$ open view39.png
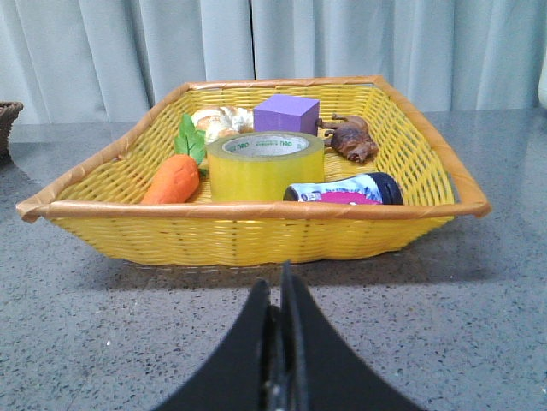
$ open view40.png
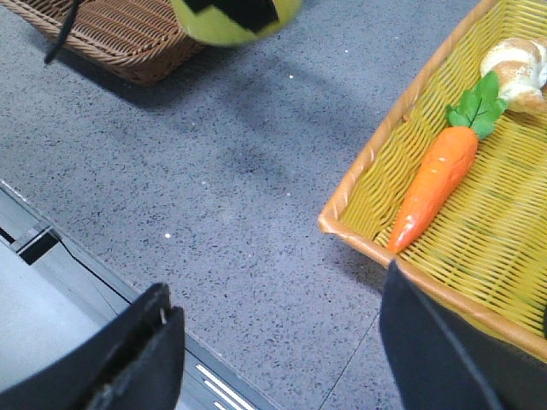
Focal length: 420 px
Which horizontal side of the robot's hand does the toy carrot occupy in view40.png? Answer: right
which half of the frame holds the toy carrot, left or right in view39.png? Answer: left
